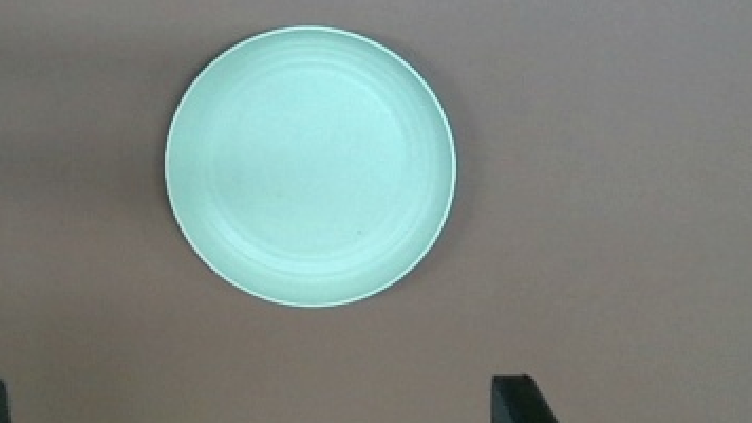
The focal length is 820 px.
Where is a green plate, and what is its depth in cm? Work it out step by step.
Position in the image: (311, 146)
Opposite edges: (165, 167), (455, 167)
Span in the image = 455 − 165 = 290 px
True span ≈ 22.5 cm
Depth = focal length × true span / span in the image = 820 × 22.5 / 290 = 63.6 cm
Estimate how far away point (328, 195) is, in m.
0.652
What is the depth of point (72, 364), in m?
0.704
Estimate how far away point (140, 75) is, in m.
0.650
